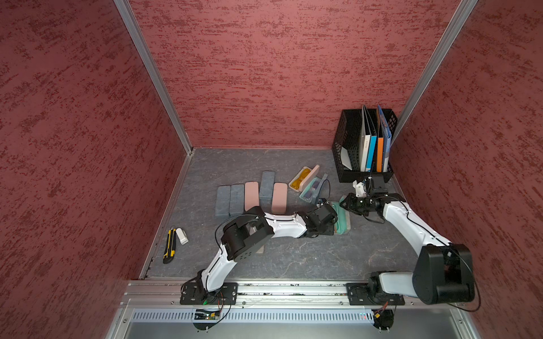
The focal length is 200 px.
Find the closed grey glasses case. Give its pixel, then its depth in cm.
(223, 192), 99.9 cm
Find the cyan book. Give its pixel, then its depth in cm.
(371, 158), 96.2 cm
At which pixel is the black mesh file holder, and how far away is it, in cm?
(346, 149), 121.9 cm
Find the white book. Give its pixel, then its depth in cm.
(364, 143), 89.7 cm
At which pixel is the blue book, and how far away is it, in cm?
(387, 141), 86.7 cm
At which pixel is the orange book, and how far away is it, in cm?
(379, 142), 89.4 cm
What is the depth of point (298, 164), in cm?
116.5
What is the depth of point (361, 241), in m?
0.886
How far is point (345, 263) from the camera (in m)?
0.831
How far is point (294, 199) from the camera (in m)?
1.014
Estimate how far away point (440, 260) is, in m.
0.421
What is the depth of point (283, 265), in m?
0.822
